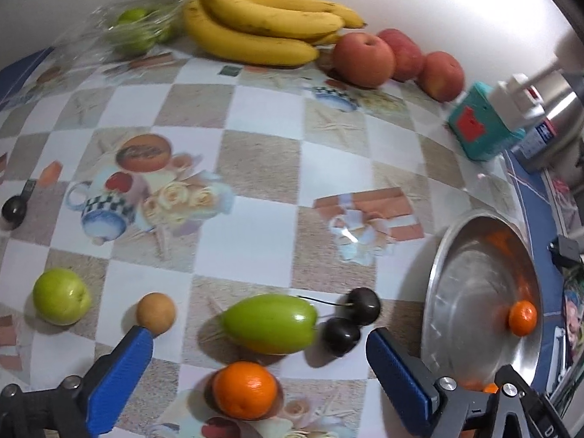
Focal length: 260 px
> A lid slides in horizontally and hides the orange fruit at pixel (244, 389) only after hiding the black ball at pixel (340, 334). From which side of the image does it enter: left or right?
right
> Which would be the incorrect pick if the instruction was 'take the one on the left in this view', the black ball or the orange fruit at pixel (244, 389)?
the black ball
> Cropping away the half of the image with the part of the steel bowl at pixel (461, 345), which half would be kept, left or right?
left
